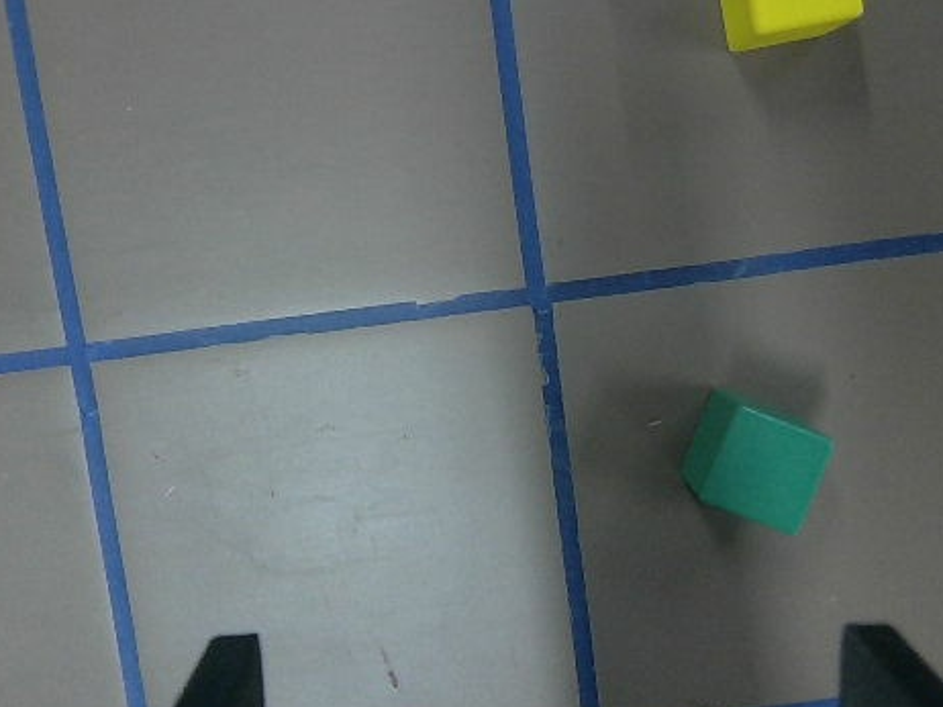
Operator: What direction, left or right, puts the gripper in line with the green cube at 754,464?
Robot: right
Operator: The green cube at 754,464 — how far ahead of the fingertips along the approach axis (metres)? No need to be exact.
Robot: 0.29
